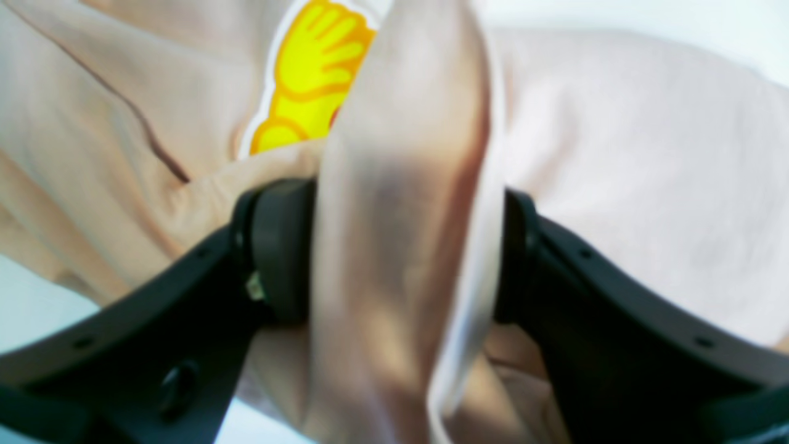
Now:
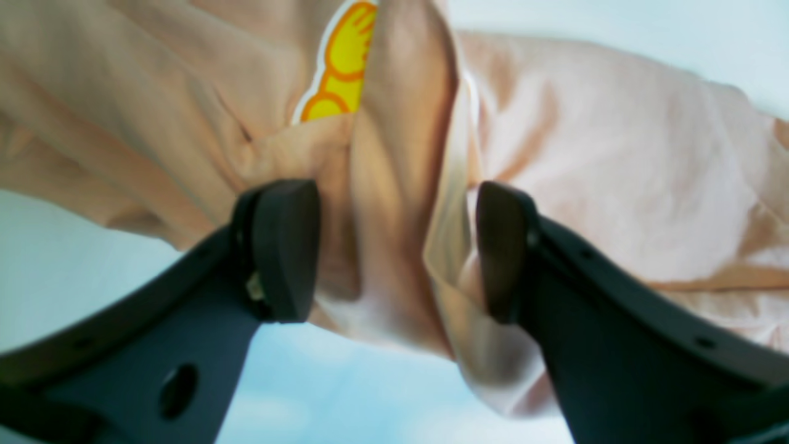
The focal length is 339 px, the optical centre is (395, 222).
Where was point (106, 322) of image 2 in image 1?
on the gripper
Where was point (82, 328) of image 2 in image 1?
on the gripper
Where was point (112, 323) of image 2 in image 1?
on the gripper
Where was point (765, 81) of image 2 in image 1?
out of view
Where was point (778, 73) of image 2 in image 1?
out of view
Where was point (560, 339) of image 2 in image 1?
on the gripper
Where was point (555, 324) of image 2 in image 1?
on the gripper
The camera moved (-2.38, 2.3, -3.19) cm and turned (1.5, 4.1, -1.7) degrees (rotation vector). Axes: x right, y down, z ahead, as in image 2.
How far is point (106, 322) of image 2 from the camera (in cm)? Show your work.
Match in image 1: it moves with the camera, so can't triangulate
Depth ~ 5.6 cm
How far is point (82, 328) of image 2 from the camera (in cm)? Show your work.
Match in image 1: it moves with the camera, so can't triangulate
Depth ~ 5.4 cm
